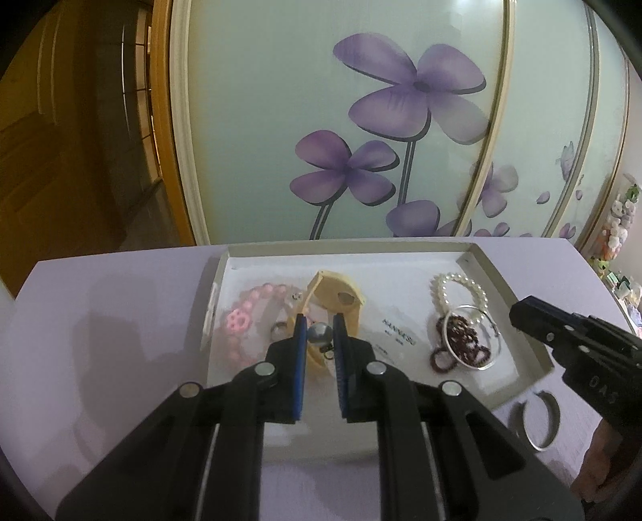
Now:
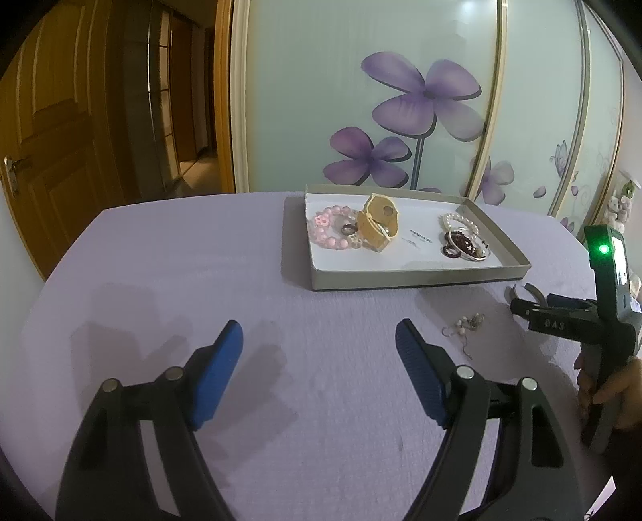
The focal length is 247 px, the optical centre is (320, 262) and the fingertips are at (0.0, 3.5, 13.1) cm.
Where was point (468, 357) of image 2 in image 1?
out of view
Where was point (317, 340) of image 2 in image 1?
out of view
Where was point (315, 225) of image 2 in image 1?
[226, 333]
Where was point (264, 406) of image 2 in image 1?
out of view
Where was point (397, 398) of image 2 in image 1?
out of view
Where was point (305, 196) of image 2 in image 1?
[226, 265]
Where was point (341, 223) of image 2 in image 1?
[271, 317]
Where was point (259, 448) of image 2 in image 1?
out of view
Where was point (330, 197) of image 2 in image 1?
[265, 261]
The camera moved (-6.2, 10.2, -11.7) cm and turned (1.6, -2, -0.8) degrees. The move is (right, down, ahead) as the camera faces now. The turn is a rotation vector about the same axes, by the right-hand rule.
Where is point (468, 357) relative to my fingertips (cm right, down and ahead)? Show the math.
Match in image 1: out of view, so can't triangulate
Depth ≈ 17.7 cm
Right of the camera ≈ 13.1 cm
Down from the camera ≈ 8.4 cm
From the fingertips = (right, down, depth) - fingertips = (13.1, 8.4, 17.7) - (0.0, 3.5, 13.1) = (13.1, 4.9, 4.6) cm
Is that point where the fingertips would close? no
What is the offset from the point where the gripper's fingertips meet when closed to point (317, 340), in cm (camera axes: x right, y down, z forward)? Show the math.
Match in image 1: out of view, so can't triangulate
Depth ≈ 18.9 cm
Right of the camera ≈ -0.2 cm
Down from the camera ≈ 6.3 cm
From the fingertips = (right, down, depth) - fingertips = (-0.2, 6.3, 18.9) - (0.0, 3.5, 13.1) = (-0.2, 2.8, 5.8) cm
Is that point where the fingertips would close? no
